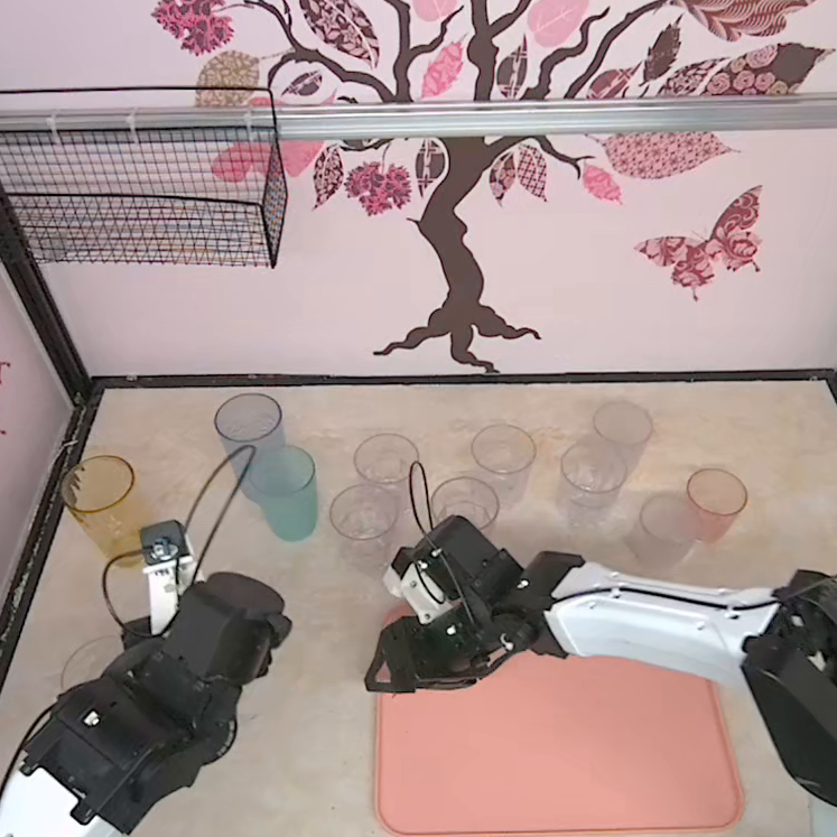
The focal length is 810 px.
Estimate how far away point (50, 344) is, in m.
1.17
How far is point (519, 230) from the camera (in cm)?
109.6
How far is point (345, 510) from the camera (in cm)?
100.4
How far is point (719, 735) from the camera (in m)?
0.88
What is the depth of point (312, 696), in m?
0.92
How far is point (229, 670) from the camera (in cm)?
54.4
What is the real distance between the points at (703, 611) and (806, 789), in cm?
12.9
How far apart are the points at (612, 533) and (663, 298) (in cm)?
36.6
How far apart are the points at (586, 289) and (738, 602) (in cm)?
71.8
